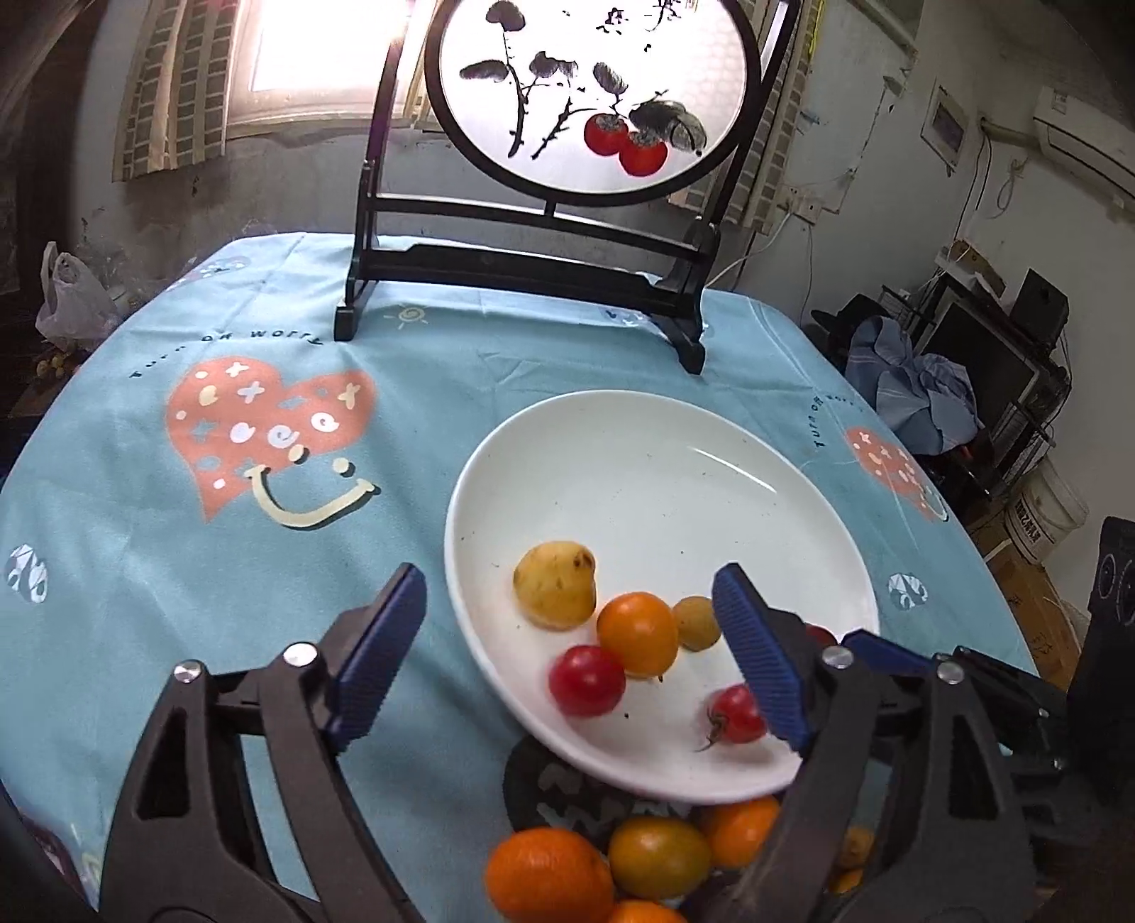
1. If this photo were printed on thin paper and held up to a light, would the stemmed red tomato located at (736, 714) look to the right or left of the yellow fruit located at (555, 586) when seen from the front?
right
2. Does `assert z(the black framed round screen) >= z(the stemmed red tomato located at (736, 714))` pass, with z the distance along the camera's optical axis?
yes
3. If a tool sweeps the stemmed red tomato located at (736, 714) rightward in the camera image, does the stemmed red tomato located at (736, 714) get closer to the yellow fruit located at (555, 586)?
no
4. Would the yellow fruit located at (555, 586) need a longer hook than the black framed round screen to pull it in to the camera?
no
